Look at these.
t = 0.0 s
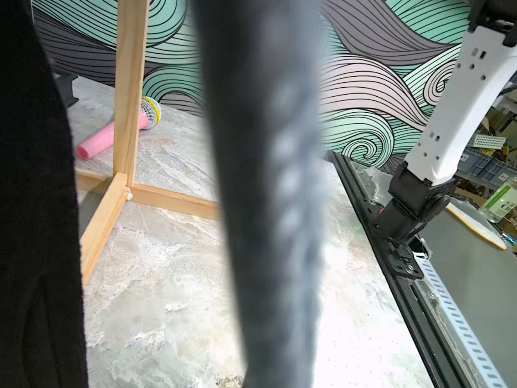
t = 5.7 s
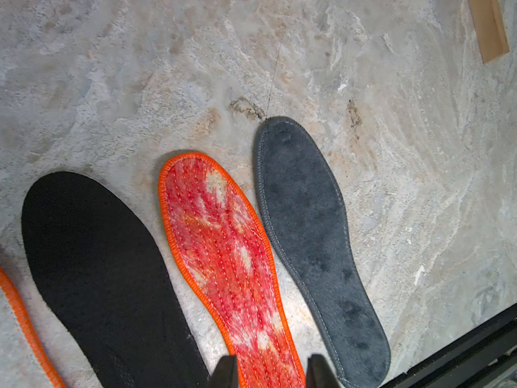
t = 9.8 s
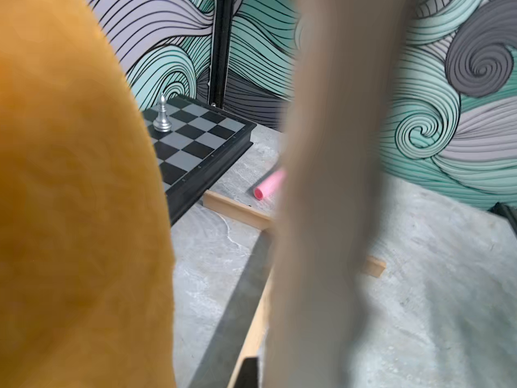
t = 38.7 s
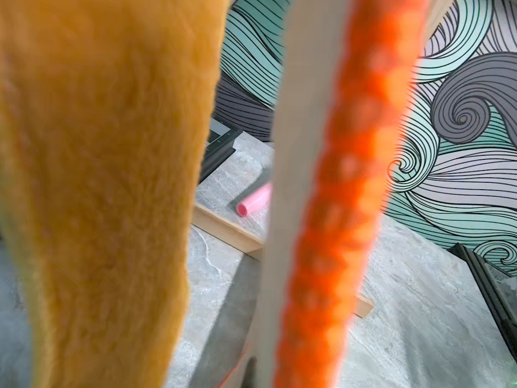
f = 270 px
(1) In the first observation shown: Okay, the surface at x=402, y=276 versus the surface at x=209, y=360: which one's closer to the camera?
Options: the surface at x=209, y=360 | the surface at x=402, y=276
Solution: the surface at x=209, y=360
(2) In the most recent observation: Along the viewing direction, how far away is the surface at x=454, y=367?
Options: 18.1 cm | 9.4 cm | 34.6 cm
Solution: 34.6 cm
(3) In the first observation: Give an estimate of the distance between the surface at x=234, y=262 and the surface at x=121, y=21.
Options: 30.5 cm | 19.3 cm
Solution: 30.5 cm
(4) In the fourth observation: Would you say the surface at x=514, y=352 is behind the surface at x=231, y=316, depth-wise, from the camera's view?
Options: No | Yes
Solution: Yes
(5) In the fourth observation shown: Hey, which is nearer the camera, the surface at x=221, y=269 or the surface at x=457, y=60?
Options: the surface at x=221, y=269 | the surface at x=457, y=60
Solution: the surface at x=221, y=269
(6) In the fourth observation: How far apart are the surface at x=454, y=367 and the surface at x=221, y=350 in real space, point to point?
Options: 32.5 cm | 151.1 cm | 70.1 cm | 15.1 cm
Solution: 32.5 cm
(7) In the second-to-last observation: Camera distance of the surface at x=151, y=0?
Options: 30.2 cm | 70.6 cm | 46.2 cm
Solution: 46.2 cm
